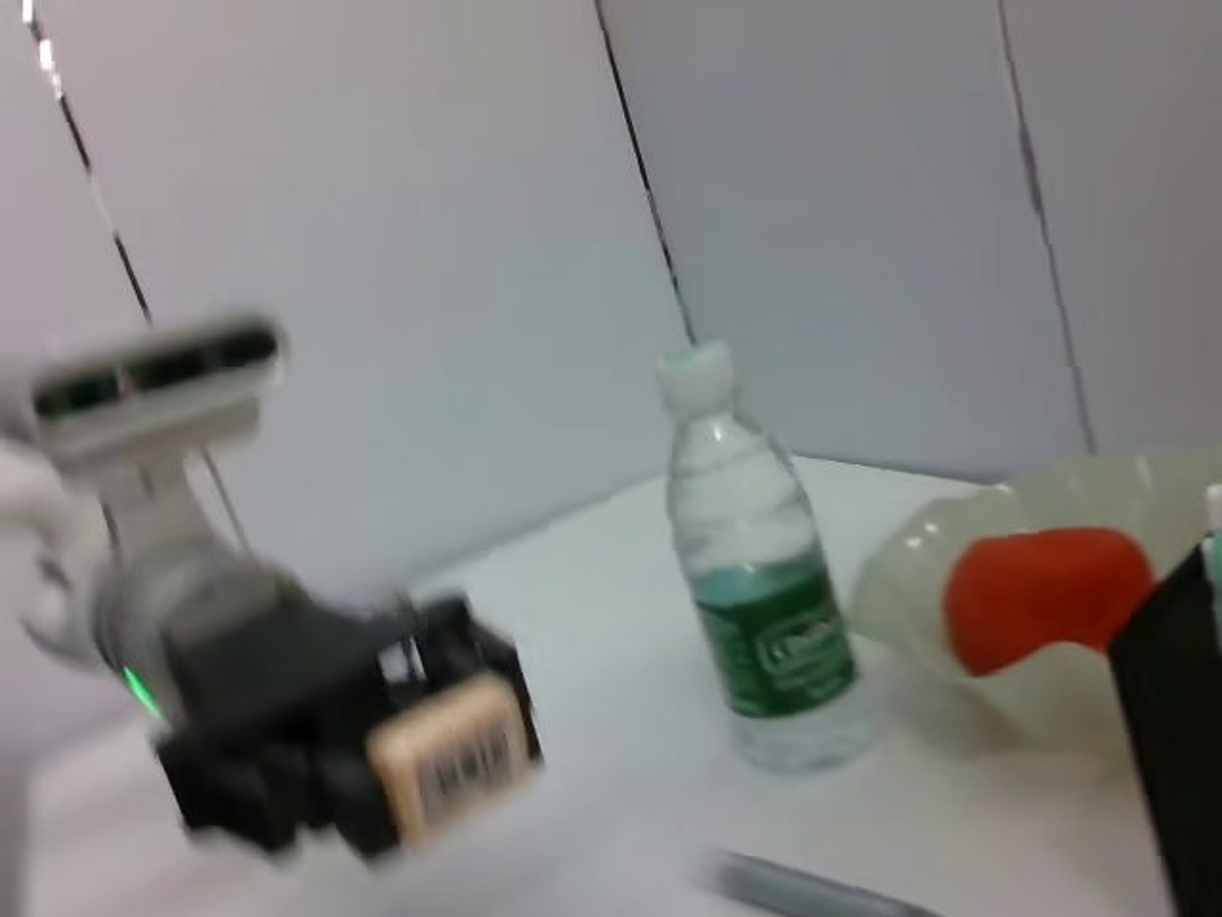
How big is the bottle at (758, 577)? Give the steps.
Real size ~ 18.0 cm
Edge pixels: (687, 349), (818, 767)
Size in pixels = sqrt((818 - 687)**2 + (767 - 349)**2) = 438 px
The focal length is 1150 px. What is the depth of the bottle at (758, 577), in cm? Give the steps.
Depth = focal length * real size / size in pixels = 1150 * 18.0 / 438 = 47.3 cm
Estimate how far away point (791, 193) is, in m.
0.807
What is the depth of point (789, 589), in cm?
46.0
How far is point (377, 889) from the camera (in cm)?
51.6
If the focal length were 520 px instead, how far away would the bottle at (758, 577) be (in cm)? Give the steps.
Depth = focal length * real size / size in pixels = 520 * 18.0 / 438 = 21.4 cm
